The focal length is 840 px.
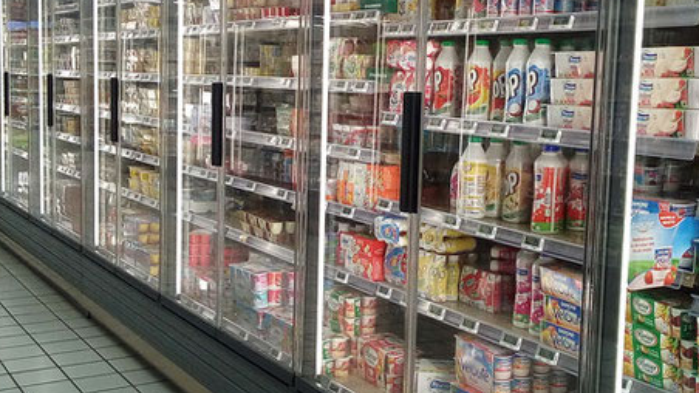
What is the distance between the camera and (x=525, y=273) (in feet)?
8.60

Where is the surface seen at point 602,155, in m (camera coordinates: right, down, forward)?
(0.62, -0.10, 2.01)

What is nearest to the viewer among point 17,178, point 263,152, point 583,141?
point 583,141

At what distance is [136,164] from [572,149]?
4.03 metres

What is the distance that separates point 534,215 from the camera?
99.2 inches

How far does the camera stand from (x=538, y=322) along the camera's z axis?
8.36 ft

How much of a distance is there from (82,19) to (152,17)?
0.95 meters

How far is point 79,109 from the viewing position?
6.24 metres

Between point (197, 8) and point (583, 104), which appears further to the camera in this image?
point (197, 8)

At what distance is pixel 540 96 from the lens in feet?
8.22

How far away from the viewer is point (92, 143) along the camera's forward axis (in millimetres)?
5981

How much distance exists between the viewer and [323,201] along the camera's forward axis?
3349 millimetres

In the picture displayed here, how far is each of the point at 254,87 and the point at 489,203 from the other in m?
1.79

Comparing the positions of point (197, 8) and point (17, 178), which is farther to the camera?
point (17, 178)

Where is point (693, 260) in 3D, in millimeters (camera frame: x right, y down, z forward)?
(904, 170, 2152)

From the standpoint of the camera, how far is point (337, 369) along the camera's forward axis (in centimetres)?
344

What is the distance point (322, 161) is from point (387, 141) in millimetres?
277

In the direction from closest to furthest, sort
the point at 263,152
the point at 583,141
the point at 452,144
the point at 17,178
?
1. the point at 583,141
2. the point at 452,144
3. the point at 263,152
4. the point at 17,178

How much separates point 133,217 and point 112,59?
114 centimetres

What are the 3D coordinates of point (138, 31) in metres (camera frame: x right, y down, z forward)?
(-1.26, -0.99, 5.10)

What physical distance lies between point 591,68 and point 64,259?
4.92 meters

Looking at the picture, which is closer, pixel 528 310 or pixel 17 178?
pixel 528 310

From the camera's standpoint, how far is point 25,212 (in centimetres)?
740
